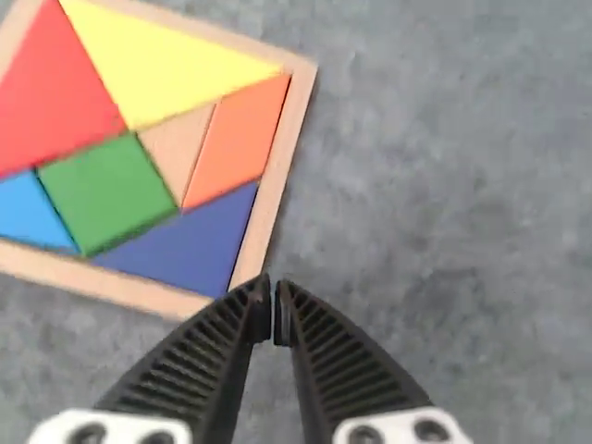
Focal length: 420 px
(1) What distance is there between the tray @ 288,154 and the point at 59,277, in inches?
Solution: 3.7 in
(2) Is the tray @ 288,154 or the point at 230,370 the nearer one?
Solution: the point at 230,370
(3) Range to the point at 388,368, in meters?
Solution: 0.089 m
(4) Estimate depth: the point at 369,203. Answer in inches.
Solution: 7.0 in
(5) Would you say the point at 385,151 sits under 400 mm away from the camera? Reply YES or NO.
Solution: YES
